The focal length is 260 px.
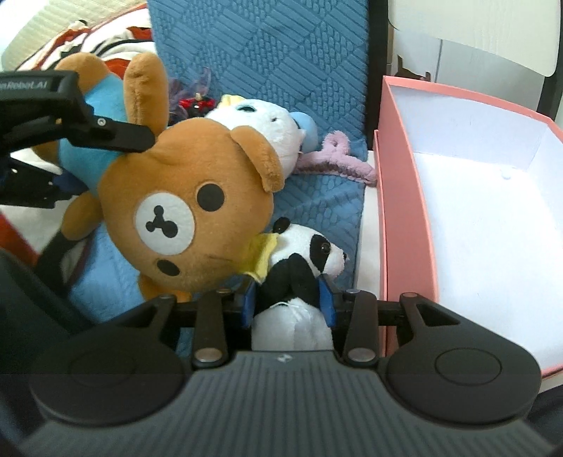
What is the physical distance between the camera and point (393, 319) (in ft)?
0.266

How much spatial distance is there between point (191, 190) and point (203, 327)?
91mm

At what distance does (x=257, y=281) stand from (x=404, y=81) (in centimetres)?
29.7

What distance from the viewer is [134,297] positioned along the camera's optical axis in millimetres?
235

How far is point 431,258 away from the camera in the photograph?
110 millimetres

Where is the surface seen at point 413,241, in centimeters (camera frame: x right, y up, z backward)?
(8.2, -1.8, -14.4)

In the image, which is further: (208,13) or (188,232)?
(208,13)

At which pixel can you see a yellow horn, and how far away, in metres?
(232,100), 0.266 metres

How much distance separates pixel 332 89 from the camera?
32.3cm

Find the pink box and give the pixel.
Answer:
(404, 218)

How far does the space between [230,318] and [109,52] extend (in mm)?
637

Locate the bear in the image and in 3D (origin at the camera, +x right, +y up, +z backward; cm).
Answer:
(183, 218), at (-5.7, -0.3, -14.0)

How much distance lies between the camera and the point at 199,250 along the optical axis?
14.5cm

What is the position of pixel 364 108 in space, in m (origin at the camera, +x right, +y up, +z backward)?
(0.115, 0.146, -0.325)

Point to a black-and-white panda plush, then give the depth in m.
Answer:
(299, 260), 0.125 m

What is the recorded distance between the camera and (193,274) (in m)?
0.150

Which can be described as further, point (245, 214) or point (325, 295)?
point (245, 214)

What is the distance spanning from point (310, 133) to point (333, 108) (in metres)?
0.062

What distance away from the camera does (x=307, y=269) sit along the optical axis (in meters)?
0.122

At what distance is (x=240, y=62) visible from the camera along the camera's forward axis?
33.0cm
